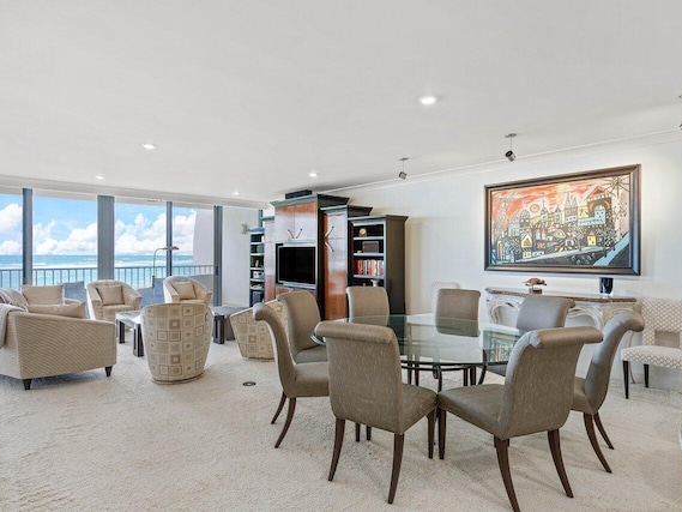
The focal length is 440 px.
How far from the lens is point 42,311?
4.96 m

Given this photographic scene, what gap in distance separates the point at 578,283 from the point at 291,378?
3.43 meters

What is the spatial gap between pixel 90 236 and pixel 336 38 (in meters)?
6.81

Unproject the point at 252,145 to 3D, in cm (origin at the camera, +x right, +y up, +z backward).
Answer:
(-91, 113, -443)

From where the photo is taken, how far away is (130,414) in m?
3.31

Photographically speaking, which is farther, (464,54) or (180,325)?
(180,325)

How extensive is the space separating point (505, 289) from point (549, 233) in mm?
801

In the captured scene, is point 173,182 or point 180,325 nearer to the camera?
point 180,325

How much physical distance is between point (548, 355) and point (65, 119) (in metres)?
3.91

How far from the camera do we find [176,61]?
2.50m

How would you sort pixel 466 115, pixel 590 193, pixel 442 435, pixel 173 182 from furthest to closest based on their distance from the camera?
pixel 173 182 > pixel 590 193 > pixel 466 115 > pixel 442 435

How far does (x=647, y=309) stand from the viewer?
413cm

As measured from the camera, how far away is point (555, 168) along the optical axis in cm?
487

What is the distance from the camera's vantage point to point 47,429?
2998 mm

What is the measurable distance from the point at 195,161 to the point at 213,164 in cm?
27

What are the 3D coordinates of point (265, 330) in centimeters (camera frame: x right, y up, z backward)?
(-87, -86, -499)

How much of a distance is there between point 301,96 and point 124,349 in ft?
13.8

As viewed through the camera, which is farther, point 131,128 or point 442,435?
point 131,128

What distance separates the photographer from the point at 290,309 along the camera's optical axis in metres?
3.54

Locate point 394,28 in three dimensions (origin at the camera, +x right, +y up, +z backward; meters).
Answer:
(0.27, 1.12, -2.16)

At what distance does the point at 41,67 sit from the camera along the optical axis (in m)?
2.55

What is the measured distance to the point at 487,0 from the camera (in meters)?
1.93

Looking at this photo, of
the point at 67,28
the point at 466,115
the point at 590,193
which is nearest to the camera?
the point at 67,28
